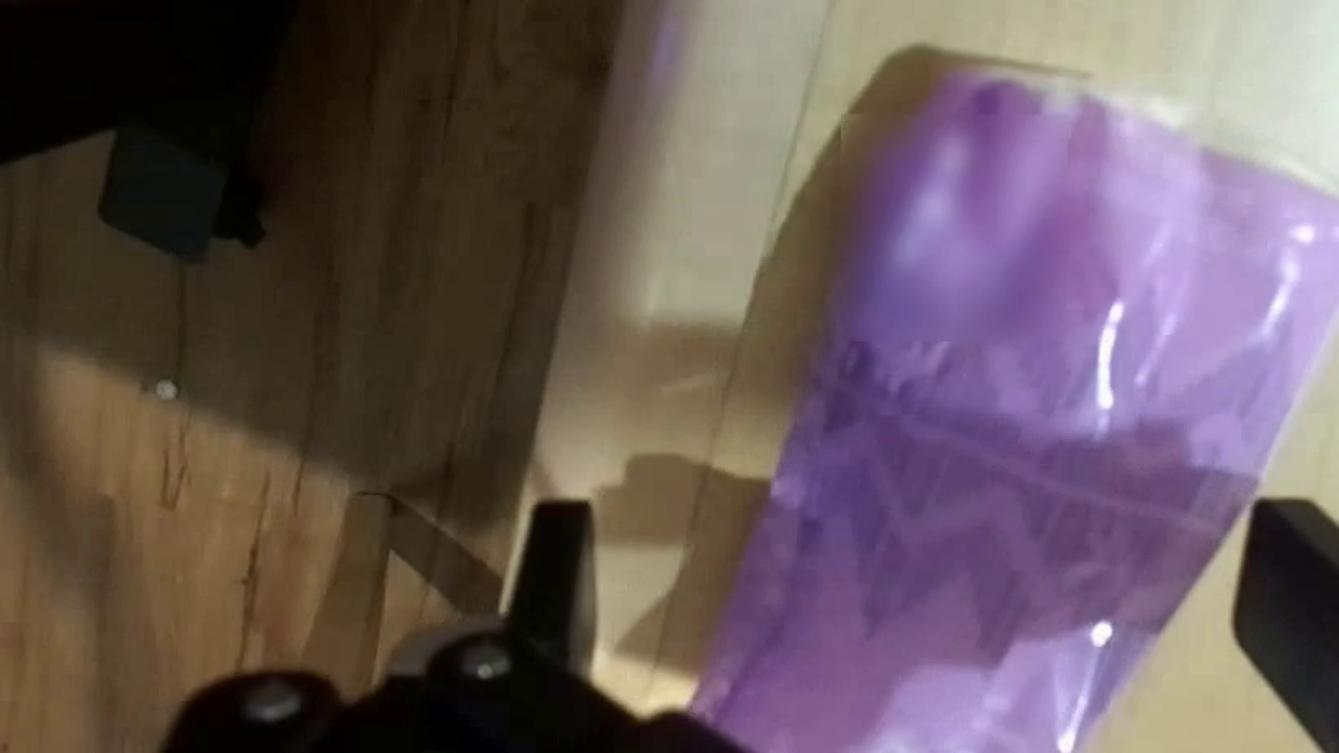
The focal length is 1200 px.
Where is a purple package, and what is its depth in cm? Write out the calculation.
Location: (1094, 285)
Edge pixels: (810, 383), (1210, 557)
Apparent span = √((1210 − 810)² + (557 − 383)²) = 436 px
Physical span ≈ 5.9 cm
Distance from the camera = focal length × physical span ÷ apparent span = 1200 × 5.9 ÷ 436 = 16.2 cm
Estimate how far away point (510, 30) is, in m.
0.890
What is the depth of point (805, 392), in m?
0.167
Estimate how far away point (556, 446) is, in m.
0.183
